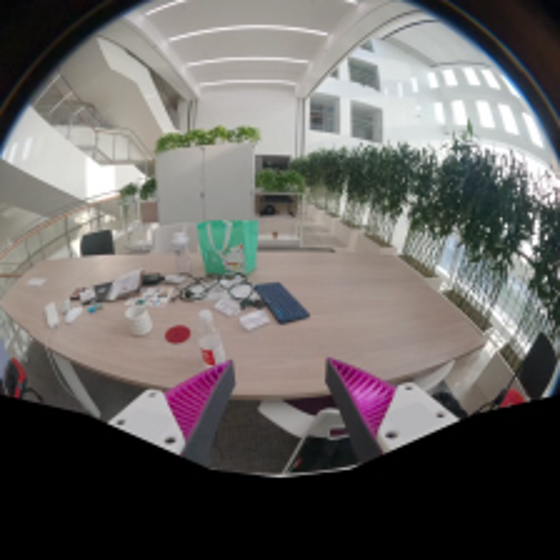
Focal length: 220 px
(1) The spot at (x=151, y=143) is how far from the spot at (x=311, y=398)? (in inches) Round it. Digits only.
Solution: 276
(2) Between the spot at (x=311, y=398) and the spot at (x=103, y=261), which is at greater depth?
Solution: spot at (x=103, y=261)
(3) So how much further back is the spot at (x=151, y=143) than the spot at (x=123, y=193), then? (in inches) Round it. Digits only.
Solution: 70
